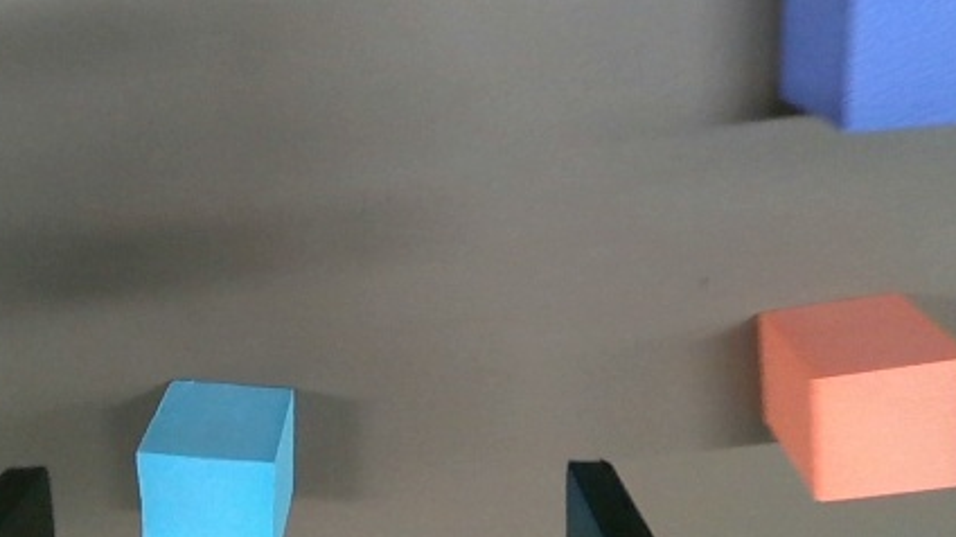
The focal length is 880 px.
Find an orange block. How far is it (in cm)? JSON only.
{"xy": [866, 395], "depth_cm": 35.3}
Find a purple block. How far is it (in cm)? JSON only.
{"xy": [903, 37], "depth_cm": 30.6}
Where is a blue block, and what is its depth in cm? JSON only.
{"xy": [217, 477], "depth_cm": 37.0}
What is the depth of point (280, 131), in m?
0.40
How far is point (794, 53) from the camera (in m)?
0.35
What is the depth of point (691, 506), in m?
0.44
